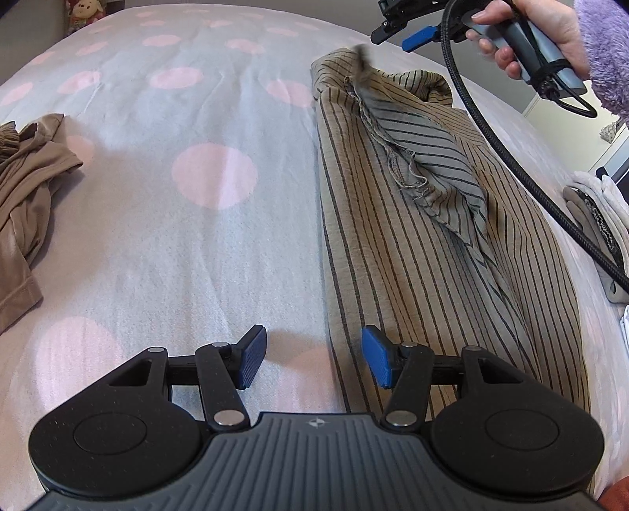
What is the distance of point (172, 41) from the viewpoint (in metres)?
0.341

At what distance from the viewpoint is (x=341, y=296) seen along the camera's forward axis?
7.06 inches

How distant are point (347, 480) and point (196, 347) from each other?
0.410ft

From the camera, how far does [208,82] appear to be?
28.2cm

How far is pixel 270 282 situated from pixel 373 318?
0.067m

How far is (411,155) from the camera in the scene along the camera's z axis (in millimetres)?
258

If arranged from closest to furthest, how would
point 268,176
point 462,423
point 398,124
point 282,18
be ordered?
point 462,423 → point 268,176 → point 398,124 → point 282,18

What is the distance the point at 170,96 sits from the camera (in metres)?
0.250

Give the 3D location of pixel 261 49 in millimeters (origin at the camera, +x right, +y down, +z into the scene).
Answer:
(-91, -345, 379)

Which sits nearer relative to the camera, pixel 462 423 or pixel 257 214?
pixel 462 423

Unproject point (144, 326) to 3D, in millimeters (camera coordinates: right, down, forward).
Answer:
(-96, 36, 140)

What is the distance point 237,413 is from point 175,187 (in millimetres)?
182

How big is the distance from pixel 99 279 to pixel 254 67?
1.116 ft

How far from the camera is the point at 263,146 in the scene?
0.244m

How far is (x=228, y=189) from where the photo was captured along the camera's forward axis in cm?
20.7

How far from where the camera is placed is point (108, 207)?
0.168 m

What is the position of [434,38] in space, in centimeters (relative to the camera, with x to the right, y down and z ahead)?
(12.1, -23.0, 21.9)

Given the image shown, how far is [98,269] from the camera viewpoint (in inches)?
5.72

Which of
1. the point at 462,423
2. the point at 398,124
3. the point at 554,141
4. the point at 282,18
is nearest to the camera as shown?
the point at 462,423

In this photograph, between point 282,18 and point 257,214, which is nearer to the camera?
point 257,214

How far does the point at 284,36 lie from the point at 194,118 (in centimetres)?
39.1

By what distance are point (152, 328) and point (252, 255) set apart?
78 millimetres
